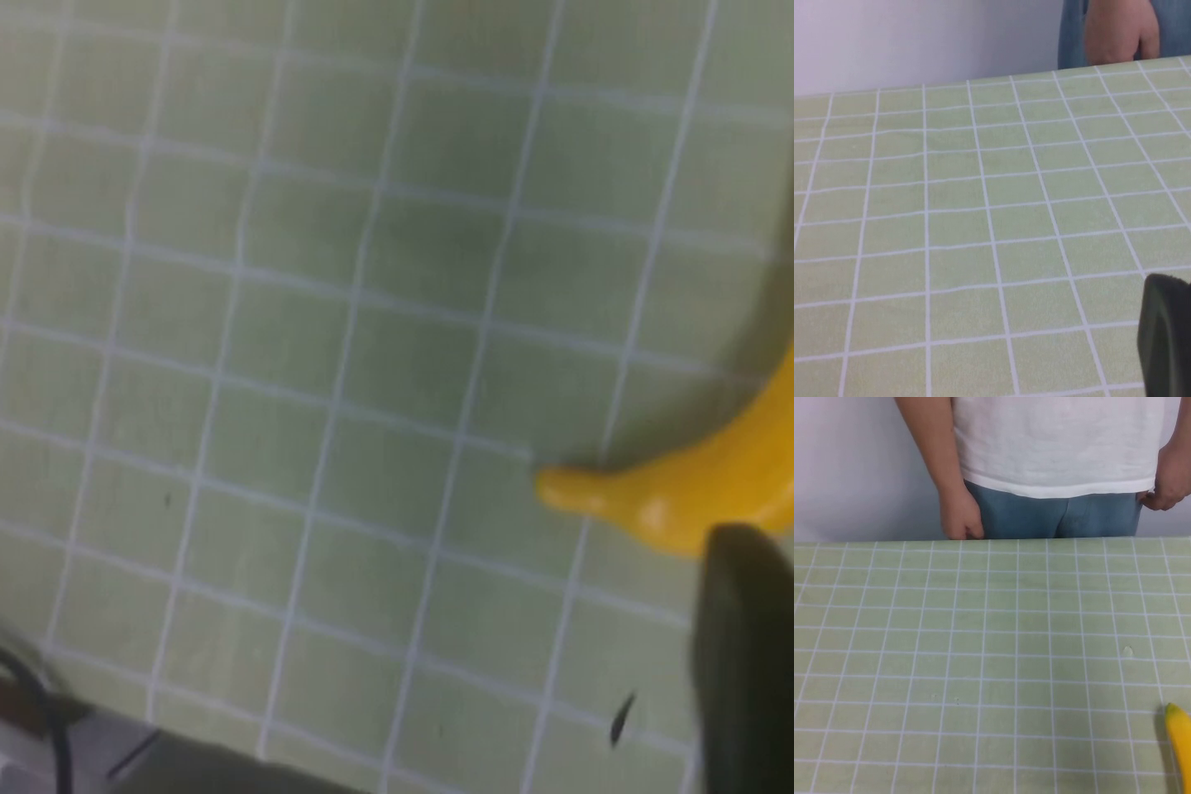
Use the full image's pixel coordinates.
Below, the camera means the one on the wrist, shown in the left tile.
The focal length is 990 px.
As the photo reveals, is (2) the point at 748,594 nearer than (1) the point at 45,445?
Yes

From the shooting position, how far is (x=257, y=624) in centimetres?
33.7

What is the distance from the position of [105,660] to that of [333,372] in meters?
0.133

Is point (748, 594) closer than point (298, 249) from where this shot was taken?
Yes

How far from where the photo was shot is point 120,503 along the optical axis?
13.92 inches

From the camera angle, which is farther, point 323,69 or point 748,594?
point 323,69

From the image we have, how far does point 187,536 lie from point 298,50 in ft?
0.551

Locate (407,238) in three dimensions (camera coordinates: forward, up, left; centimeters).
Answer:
(32.1, 5.1, -0.3)

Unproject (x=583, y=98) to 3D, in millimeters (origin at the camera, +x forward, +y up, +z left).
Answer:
(304, 91, -57)

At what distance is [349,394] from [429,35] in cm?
11.7

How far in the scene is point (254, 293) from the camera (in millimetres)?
338

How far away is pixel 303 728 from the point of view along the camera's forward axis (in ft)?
1.091

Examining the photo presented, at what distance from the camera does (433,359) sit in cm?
31.8

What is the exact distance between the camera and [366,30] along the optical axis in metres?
0.326

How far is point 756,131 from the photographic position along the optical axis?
0.290 meters

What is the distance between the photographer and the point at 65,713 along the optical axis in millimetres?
361

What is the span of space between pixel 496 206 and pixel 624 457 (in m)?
0.088
